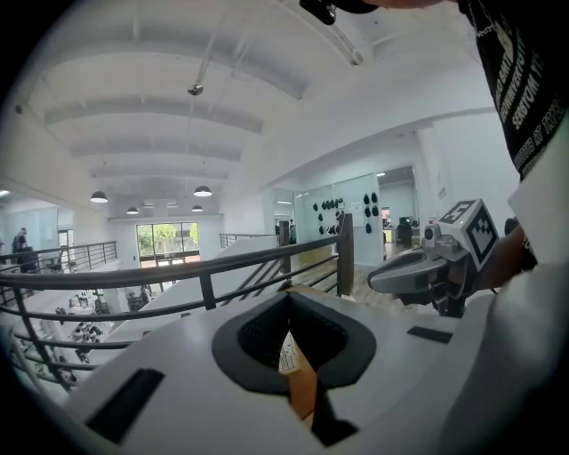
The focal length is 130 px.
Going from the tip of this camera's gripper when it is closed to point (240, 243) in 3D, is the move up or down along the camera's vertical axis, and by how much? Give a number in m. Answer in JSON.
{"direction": "down", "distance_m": 0.263}

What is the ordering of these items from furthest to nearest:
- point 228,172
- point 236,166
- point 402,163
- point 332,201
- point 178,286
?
point 228,172
point 236,166
point 332,201
point 402,163
point 178,286

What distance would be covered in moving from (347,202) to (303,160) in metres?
2.03

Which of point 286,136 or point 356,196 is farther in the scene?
point 356,196

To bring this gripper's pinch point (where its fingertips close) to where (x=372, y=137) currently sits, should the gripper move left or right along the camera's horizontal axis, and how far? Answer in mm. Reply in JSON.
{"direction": "right", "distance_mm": 1060}

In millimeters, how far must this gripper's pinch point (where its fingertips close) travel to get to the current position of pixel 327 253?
3895

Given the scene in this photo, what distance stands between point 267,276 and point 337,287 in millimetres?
1426

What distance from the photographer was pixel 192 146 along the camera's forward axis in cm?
319.9

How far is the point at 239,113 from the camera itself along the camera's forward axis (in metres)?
2.47

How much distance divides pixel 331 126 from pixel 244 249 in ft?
8.02

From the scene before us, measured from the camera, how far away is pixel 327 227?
4095 mm

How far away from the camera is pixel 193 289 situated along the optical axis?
1671 mm

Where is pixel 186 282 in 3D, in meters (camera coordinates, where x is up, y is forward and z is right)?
(-0.827, 1.634, -1.466)

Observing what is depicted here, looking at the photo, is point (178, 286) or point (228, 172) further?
point (228, 172)

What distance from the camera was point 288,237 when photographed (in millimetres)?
2804

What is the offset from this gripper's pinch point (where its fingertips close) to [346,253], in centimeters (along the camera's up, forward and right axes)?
(-30.8, 154.7, 78.4)

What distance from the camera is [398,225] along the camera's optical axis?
4495 millimetres

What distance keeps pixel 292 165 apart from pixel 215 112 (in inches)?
86.27

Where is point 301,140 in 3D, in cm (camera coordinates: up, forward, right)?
(149.1, 210.6, 27.9)

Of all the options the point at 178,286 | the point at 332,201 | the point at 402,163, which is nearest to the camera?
the point at 178,286

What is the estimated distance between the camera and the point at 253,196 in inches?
154.59

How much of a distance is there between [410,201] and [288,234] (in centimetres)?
551.7

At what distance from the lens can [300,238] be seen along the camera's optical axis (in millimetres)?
4592

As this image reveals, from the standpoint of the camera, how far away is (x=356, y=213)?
10.938 feet

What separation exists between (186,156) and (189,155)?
138mm

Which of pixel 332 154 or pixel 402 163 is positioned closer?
pixel 332 154

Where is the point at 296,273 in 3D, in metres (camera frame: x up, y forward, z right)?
(-0.386, 1.063, 0.087)
